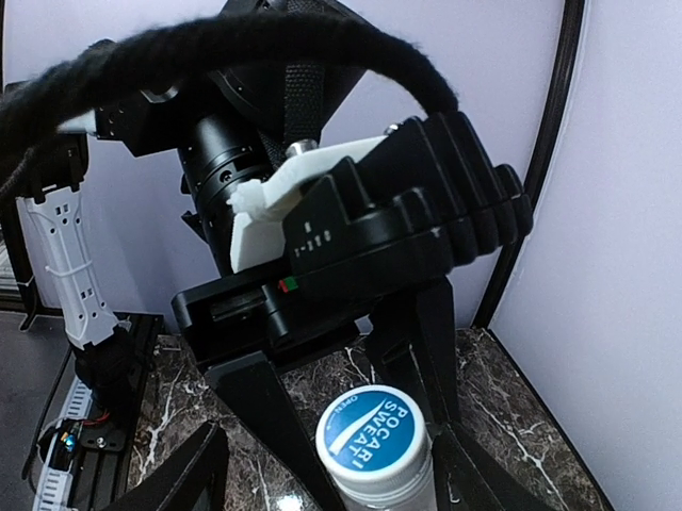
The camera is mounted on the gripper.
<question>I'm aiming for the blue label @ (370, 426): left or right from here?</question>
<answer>Right.</answer>
